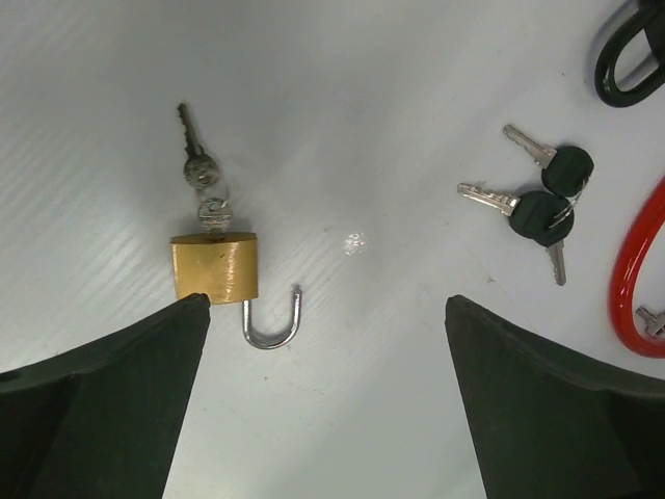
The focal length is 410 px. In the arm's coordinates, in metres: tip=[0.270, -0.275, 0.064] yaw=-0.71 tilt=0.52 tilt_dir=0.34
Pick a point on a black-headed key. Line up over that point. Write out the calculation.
Black-headed key: pixel (541, 215)
Going straight down, the gripper lands at: (295, 247)
Error right in the image ≈ 0.133 m
Error up in the image ≈ 0.008 m
Image right, in the arm's axes = (cos(yaw), sin(yaw)) = (cos(-0.71), sin(-0.71)) = (0.758, -0.652)
Image up, in the arm's axes = (-sin(yaw), cos(yaw)) = (0.652, 0.758)
Move = error right * image right + error up * image up = 0.133 * (0.758, -0.652) + 0.008 * (0.652, 0.758) = (0.106, -0.081) m
New position = tip + move = (0.270, -0.275) + (0.106, -0.081) = (0.376, -0.356) m
Distance to move = sqrt(0.106^2 + (-0.081)^2) = 0.133 m
Already lined up (within 0.02 m)? 0.133 >= 0.02, so no
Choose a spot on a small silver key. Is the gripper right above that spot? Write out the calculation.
Small silver key: pixel (555, 252)
Going straight down, the gripper lands at: (295, 247)
Error right in the image ≈ 0.159 m
Error up in the image ≈ -0.020 m
Image right, in the arm's axes = (cos(yaw), sin(yaw)) = (cos(-0.71), sin(-0.71)) = (0.758, -0.652)
Image up, in the arm's axes = (-sin(yaw), cos(yaw)) = (0.652, 0.758)
Move = error right * image right + error up * image up = 0.159 * (0.758, -0.652) + (-0.020) * (0.652, 0.758) = (0.107, -0.119) m
New position = tip + move = (0.270, -0.275) + (0.107, -0.119) = (0.377, -0.394) m
Distance to move = sqrt(0.107^2 + (-0.119)^2) = 0.160 m
Lined up (within 0.02 m)? 0.160 >= 0.02, so no
